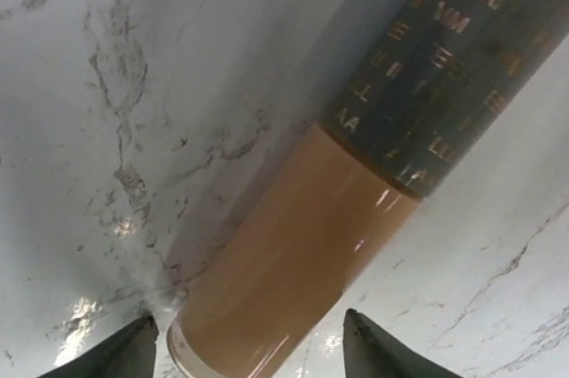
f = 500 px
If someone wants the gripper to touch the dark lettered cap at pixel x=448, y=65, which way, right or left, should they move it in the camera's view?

right

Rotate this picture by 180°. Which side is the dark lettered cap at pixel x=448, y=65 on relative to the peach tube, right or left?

left

